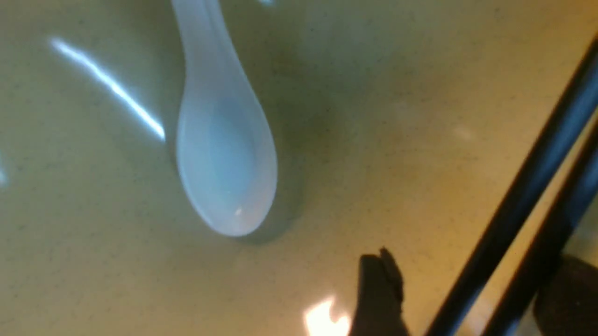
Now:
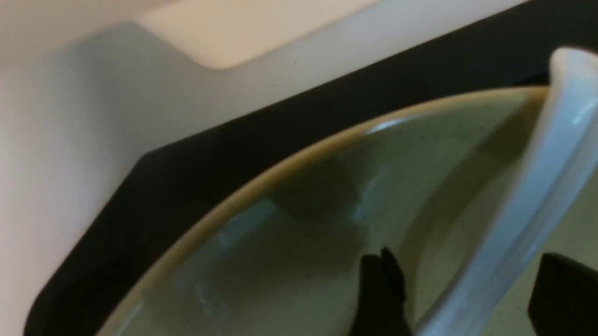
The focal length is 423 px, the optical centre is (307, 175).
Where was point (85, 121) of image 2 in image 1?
out of view
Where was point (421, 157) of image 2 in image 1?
out of view
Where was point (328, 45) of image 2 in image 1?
out of view
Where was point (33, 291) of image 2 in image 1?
out of view
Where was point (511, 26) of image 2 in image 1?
out of view
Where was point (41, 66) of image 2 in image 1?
out of view
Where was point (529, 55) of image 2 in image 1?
out of view
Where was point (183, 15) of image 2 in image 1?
out of view
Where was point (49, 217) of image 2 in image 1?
out of view
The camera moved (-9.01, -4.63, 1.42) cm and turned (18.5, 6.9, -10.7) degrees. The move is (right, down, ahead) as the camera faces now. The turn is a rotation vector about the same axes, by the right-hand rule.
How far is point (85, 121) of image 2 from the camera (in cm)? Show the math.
Same point in image 1: out of view, so can't triangulate
Depth by eye: about 17.3 cm
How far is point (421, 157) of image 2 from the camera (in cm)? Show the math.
Same point in image 1: out of view, so can't triangulate
Depth by eye: about 11.3 cm
